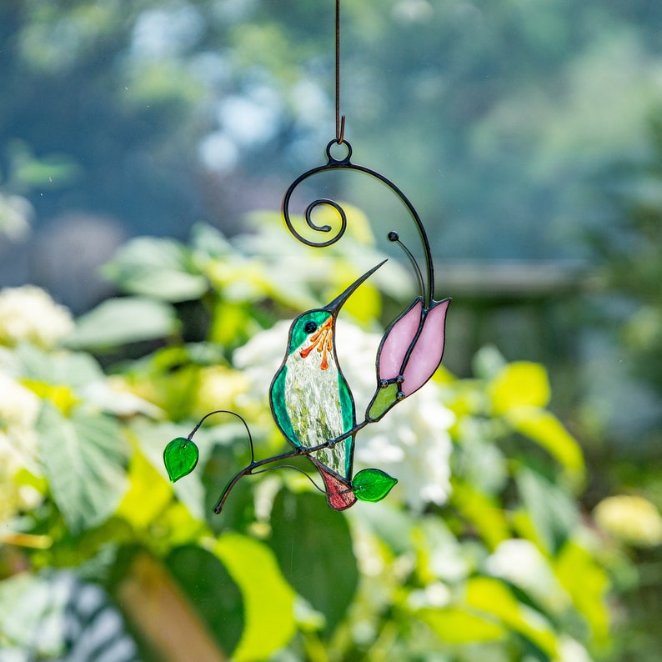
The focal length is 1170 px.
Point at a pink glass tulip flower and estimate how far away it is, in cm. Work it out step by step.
Location: (408, 355)
Opposite edges: (373, 420), (444, 298)
Span in pixels = √((444 − 373)² + (420 − 298)²) = 141 px
Physical span ≈ 9.1 cm
Depth = focal length × physical span / span in pixels = 1170 × 9.1 / 141 = 75.5 cm
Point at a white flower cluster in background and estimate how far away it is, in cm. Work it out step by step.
Location: (383, 438)
Opposite edges: (262, 332), (448, 470)
Span in pixels = √((448 − 262)² + (470 − 332)²) = 232 px
Physical span ≈ 18.9 cm
Depth = focal length × physical span / span in pixels = 1170 × 18.9 / 232 = 95.3 cm
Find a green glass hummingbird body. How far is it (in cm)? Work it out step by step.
Location: (319, 398)
Opposite edges: (311, 311), (331, 506)
Span in pixels = √((331 − 311)² + (506 − 311)²) = 196 px
Physical span ≈ 12.8 cm
Depth = focal length × physical span / span in pixels = 1170 × 12.8 / 196 = 76.4 cm
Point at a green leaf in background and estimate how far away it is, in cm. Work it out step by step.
Location: (314, 553)
Opposite edges: (288, 491), (341, 619)
Span in pixels = √((341 − 288)² + (619 − 491)²) = 139 px
Physical span ≈ 11.5 cm
Depth = focal length × physical span / span in pixels = 1170 × 11.5 / 139 = 96.8 cm
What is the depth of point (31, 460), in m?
0.958
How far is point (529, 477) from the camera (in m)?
1.229
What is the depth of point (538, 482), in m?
1.231
